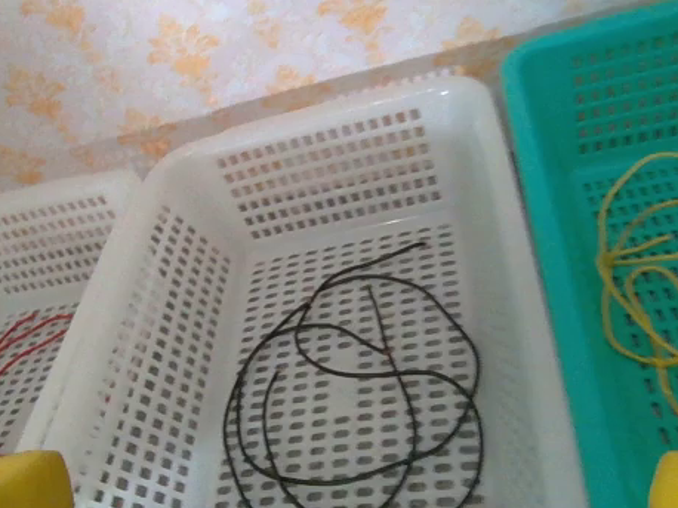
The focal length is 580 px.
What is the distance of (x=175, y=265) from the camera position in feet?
1.415

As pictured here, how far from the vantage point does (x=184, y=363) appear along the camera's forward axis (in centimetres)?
40.4

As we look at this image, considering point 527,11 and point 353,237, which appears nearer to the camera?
point 527,11

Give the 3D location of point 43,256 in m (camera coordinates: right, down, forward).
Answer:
(-0.269, 0.003, 0.535)

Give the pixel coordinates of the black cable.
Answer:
[356,428]

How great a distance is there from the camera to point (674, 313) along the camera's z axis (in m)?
0.348

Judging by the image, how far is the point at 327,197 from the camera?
1.535ft

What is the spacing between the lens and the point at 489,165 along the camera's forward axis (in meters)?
0.340

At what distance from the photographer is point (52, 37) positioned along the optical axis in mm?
453

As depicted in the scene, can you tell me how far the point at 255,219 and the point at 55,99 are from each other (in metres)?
0.198

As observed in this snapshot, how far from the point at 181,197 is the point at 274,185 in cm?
7.3

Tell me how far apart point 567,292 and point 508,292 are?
0.103 feet

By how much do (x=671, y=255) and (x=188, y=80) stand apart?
0.379m

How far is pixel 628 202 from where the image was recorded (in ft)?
1.340

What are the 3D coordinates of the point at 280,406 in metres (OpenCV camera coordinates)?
(-0.040, 0.104, 0.396)

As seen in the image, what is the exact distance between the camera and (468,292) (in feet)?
1.320

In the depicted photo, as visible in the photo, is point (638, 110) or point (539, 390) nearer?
point (539, 390)

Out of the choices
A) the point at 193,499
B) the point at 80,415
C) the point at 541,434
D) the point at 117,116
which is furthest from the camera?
the point at 117,116
